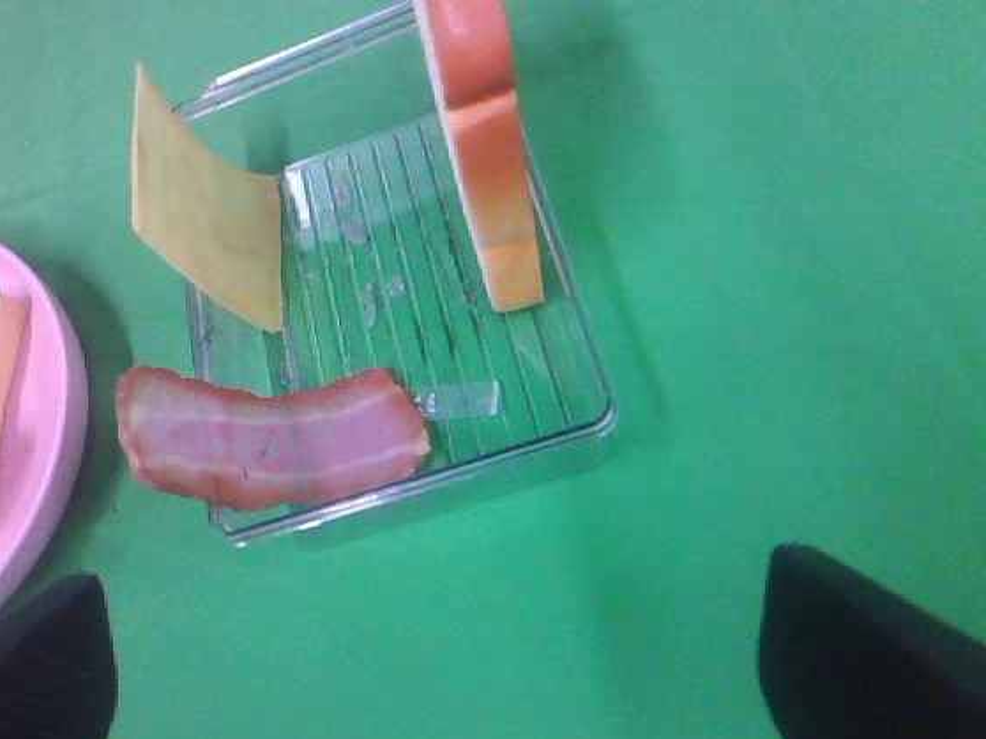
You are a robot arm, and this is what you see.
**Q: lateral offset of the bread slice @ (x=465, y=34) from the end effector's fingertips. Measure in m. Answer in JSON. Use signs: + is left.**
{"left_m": -0.015}

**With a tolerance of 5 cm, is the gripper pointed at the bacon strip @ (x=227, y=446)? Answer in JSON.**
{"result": false}

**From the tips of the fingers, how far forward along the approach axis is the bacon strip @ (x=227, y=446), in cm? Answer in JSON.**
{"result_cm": 16.8}

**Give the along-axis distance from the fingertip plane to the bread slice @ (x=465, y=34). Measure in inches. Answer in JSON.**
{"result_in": 5.7}

